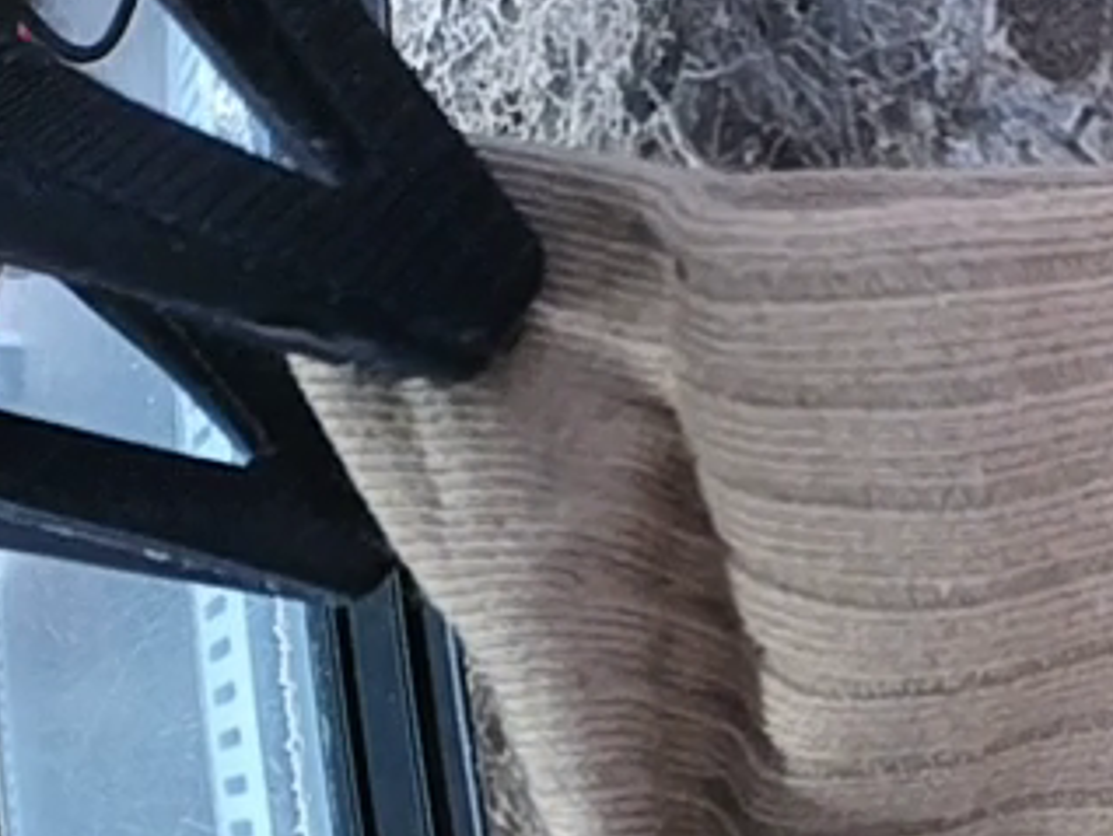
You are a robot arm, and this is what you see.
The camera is 4.0 in above the work surface.
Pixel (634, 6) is 0.0 in above the work surface.
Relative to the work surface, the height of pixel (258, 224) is 2.9 in.
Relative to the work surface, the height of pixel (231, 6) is 2.8 in.
